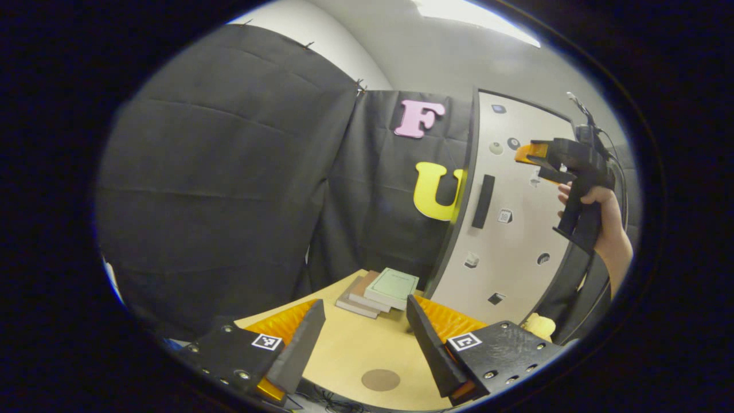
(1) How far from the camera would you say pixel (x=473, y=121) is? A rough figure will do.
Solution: around 42 cm
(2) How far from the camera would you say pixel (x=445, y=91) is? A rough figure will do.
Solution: around 206 cm
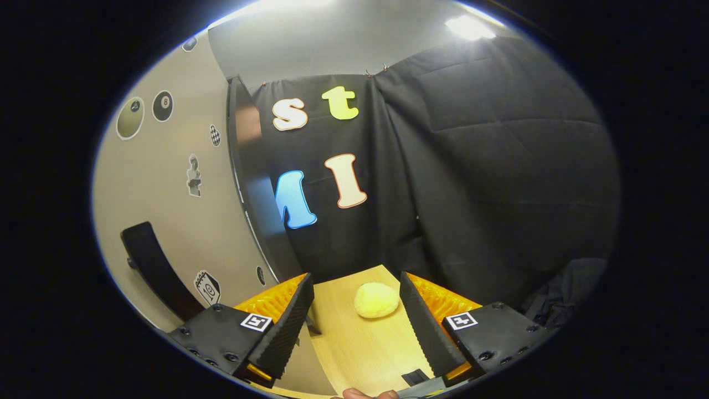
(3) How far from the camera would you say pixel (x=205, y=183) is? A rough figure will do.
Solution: around 19 cm
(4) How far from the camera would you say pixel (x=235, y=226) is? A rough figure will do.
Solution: around 26 cm
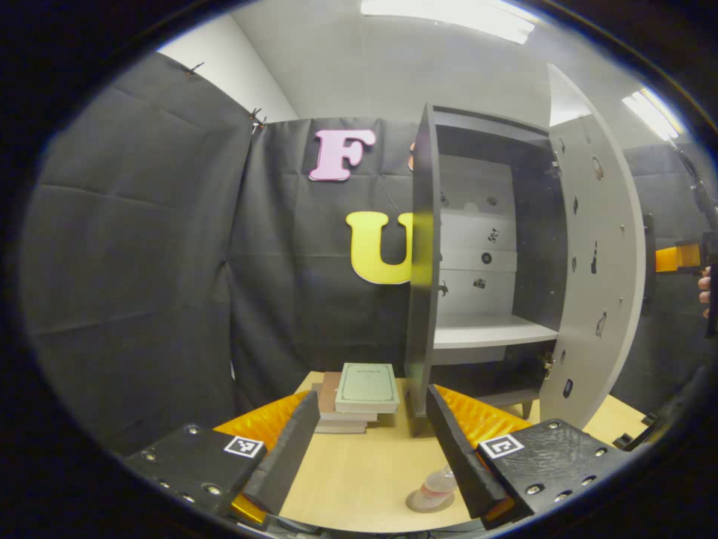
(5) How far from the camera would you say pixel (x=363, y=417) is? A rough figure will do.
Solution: around 55 cm
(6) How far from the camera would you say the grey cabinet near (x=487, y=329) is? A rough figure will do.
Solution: around 55 cm
